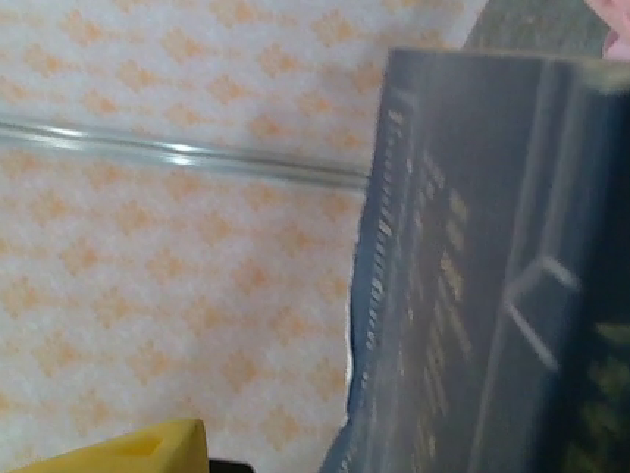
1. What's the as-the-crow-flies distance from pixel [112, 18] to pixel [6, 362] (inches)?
18
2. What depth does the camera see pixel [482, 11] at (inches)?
26
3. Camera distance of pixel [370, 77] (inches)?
30
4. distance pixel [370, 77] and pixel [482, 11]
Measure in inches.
7
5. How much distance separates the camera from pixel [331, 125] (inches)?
34
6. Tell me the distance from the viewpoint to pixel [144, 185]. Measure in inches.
35
